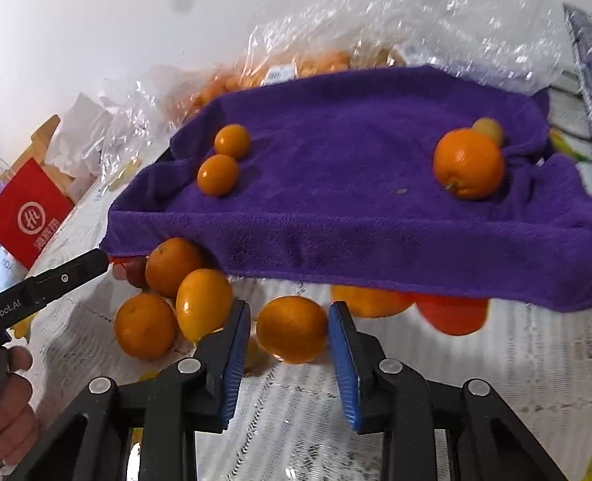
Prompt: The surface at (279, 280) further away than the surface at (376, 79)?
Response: nope

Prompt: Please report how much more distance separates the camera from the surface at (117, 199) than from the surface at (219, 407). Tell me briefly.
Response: The surface at (117, 199) sits 16.8 cm further back.

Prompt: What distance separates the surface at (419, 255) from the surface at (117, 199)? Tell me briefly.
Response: Just about 24.7 cm.

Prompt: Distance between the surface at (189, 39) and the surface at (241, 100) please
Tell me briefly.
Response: That's roughly 28.4 cm.

